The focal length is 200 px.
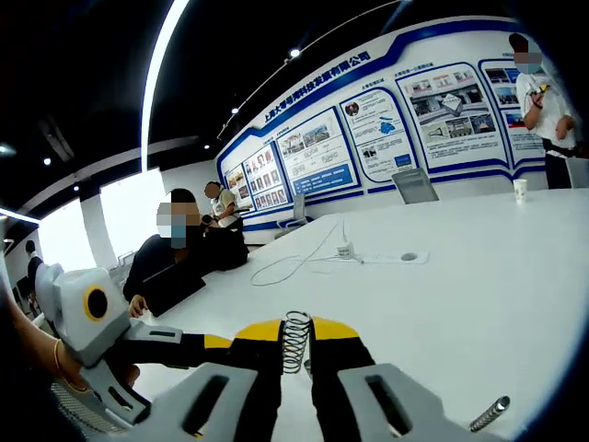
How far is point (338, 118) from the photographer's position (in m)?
2.064

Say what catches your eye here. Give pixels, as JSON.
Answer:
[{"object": "thin wire spring", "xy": [294, 343]}]

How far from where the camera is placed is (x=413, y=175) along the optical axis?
1290 millimetres

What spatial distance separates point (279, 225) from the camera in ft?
10.904

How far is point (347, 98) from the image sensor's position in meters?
1.864

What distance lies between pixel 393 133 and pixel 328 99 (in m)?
0.941

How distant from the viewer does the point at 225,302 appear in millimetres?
446

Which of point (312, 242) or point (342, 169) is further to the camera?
point (342, 169)

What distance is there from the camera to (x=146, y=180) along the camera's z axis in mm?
3383

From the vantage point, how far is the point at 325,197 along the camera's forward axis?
8.736 feet

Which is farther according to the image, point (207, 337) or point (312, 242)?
point (312, 242)

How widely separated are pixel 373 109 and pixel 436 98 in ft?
2.460

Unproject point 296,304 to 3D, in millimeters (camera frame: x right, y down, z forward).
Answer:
(-3, 151, 364)

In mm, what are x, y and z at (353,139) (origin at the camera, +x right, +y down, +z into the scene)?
(656, -1042, 2047)

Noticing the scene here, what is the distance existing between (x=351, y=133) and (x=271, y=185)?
1729mm

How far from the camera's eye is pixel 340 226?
872 mm

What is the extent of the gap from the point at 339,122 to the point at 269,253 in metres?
1.999

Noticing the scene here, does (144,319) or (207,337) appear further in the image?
(144,319)
